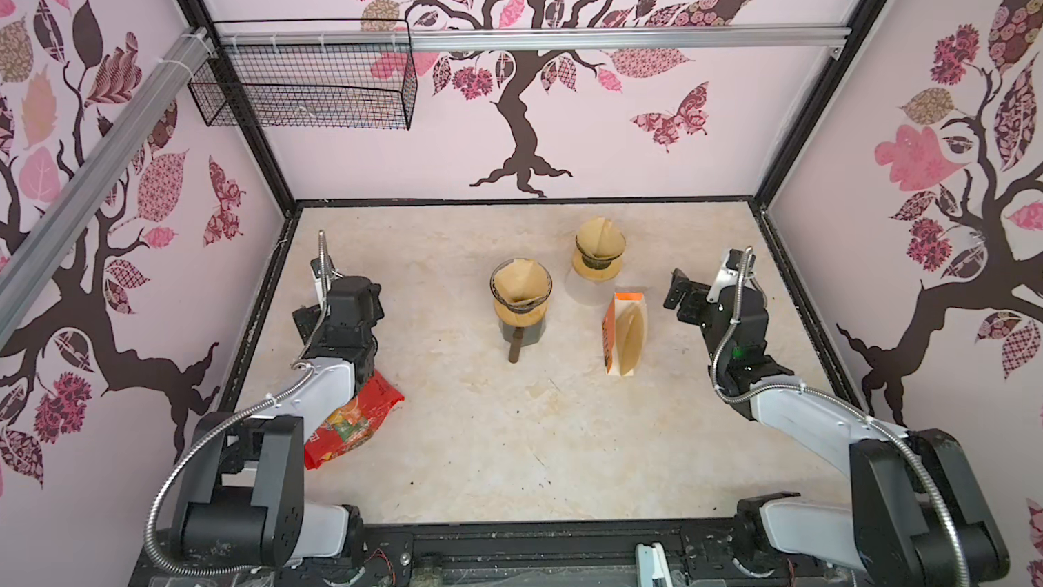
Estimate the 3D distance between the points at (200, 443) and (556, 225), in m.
0.865
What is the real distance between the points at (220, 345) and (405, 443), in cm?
42.2
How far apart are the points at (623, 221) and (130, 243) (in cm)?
95.7
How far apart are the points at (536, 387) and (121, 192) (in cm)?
73.5
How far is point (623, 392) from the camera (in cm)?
93.1
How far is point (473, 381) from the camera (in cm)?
93.9
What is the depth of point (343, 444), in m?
0.831
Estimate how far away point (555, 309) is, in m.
1.048
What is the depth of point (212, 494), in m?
0.446
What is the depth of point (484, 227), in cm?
120.6
